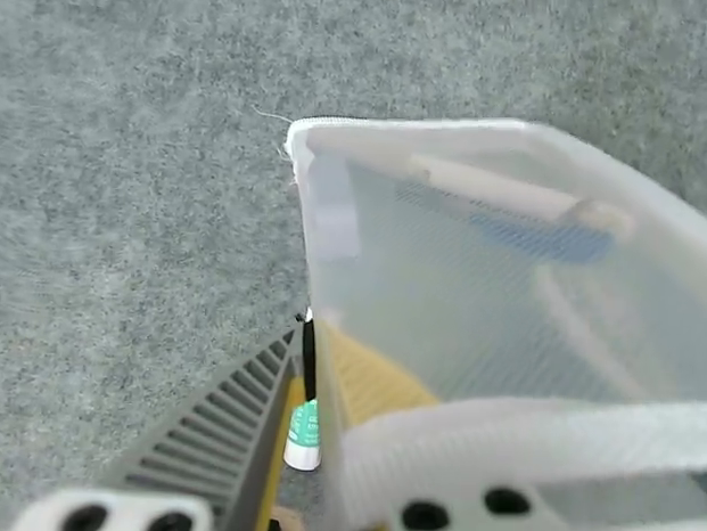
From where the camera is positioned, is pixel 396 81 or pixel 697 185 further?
pixel 697 185

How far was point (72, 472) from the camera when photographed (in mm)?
257

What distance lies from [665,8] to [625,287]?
139 mm

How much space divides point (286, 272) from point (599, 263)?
0.438 ft

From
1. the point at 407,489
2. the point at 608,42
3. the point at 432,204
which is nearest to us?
the point at 407,489

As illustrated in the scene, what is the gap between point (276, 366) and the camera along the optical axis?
90 millimetres

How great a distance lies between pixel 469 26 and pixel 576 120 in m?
0.066

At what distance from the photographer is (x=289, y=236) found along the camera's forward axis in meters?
0.241

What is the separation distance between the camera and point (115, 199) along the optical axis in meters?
0.230

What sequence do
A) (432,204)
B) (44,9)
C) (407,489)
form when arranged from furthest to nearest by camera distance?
1. (44,9)
2. (432,204)
3. (407,489)

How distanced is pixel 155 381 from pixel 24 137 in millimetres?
125

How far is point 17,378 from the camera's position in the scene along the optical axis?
24.4cm

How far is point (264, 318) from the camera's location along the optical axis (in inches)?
9.90

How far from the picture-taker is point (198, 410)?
7.7 centimetres

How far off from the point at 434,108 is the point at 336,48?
0.051 meters

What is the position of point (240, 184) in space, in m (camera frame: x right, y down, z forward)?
(-0.051, -0.037, 0.235)

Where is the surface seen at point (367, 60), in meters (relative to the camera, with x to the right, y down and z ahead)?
(0.006, -0.090, 0.229)

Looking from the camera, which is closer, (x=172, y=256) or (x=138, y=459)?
(x=138, y=459)

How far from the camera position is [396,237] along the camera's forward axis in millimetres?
186

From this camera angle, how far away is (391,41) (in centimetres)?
22.8

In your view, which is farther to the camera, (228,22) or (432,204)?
(228,22)

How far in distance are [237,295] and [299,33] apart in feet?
0.399

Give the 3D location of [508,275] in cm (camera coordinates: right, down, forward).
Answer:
(5.7, 0.4, 19.2)
